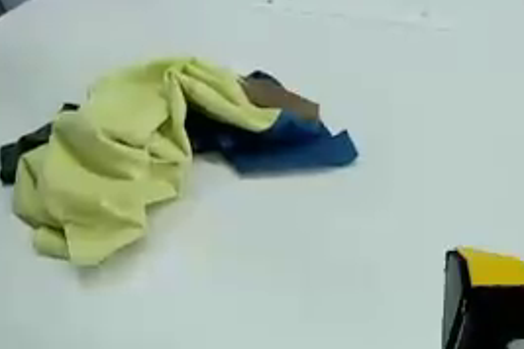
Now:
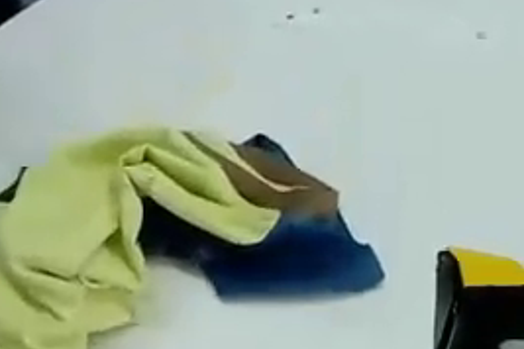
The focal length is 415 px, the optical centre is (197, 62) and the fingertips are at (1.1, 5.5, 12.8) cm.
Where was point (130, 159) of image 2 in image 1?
[172, 72]
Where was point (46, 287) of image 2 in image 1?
[123, 154]
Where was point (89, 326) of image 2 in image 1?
[147, 196]
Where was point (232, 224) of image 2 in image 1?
[248, 116]
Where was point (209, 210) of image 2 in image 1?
[230, 107]
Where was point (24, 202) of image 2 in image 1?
[96, 101]
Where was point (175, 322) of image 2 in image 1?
[206, 196]
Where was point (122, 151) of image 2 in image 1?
[165, 68]
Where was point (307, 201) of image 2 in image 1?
[298, 105]
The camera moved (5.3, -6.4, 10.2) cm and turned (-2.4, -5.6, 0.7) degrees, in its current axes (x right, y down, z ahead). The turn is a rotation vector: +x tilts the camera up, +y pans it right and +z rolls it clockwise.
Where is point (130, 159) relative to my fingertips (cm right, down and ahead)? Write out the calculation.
Same point in image 1: (172, 72)
Lens distortion: small
Corrected for the turn = (172, 72) rotated by (2.4, 5.6, -0.7) degrees = (213, 55)
Parallax in y = 55 - 159 = -104 px
Pixels from centre = 55 - 62 = -7 px
Depth = (focal length × move down - pixels from centre × move ahead) / parallax = (415 × (-6.4) - (-7) × 10.2) / (-104) = (-2656 - (-71.4)) / (-104) = -2584.6 / (-104) = 24.9 cm
Right of the camera ≈ -4.2 cm
Down from the camera ≈ 6.0 cm
From the fingertips = (right, down, depth) - fingertips = (-4.2, 6.0, 24.9) - (1.1, 5.5, 12.8) = (-5.3, 0.5, 12.1) cm
Is that point where the fingertips would close? no
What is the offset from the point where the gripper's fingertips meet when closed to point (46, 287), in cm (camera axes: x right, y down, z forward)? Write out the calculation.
Same point in image 1: (123, 154)
Lens distortion: too large to triangulate
Estimated depth ≈ 17.9 cm
Right of the camera ≈ -7.7 cm
Down from the camera ≈ 11.5 cm
From the fingertips = (right, down, depth) - fingertips = (-7.7, 11.5, 17.9) - (1.1, 5.5, 12.8) = (-8.8, 6.0, 5.1) cm
Is that point where the fingertips would close? no
